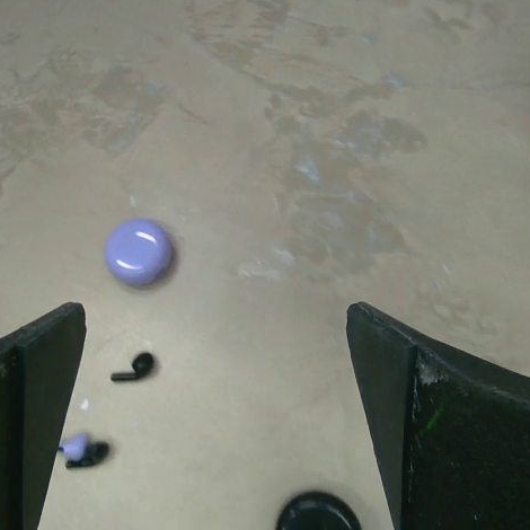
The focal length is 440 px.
Input: how far ahead along the gripper direction is the black earbud at (144, 361)
Output: Roughly 2.2 in.
Input: Is the gripper to the left of the black earbud at (144, 361) in the image?
Output: No.
